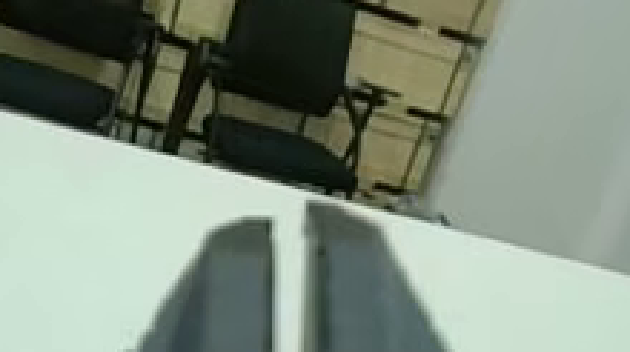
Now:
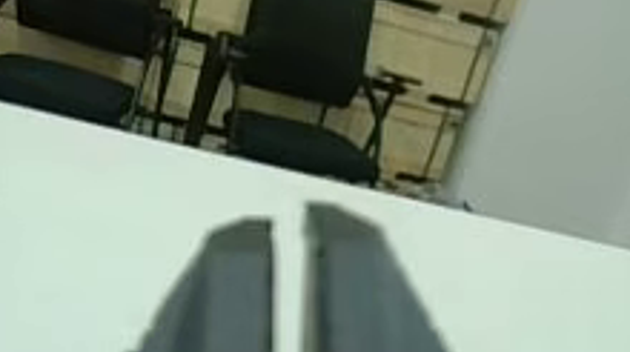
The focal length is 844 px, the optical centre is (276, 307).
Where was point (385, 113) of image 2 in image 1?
[364, 123]
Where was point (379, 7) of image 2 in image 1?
[360, 19]
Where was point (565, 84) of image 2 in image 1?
[541, 101]
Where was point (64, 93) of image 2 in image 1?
[43, 94]
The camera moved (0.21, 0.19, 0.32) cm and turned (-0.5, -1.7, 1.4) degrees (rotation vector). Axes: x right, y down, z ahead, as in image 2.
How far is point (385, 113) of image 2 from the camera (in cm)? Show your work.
Match in image 1: (364, 123)
Lens distortion: small
With the camera's turn undone = (364, 123) rotated by (0.5, 1.7, -1.4) degrees = (385, 112)
Shift in y = 112 - 113 = -1 px, too small to triangulate
Depth ≈ 298.7 cm
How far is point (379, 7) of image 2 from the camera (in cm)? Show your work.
Match in image 1: (360, 19)
Lens distortion: small
With the camera's turn undone = (360, 19) rotated by (0.5, 1.7, -1.4) degrees = (378, 8)
Shift in x = 378 - 379 = -1 px, too small to triangulate
Depth ≈ 291.4 cm
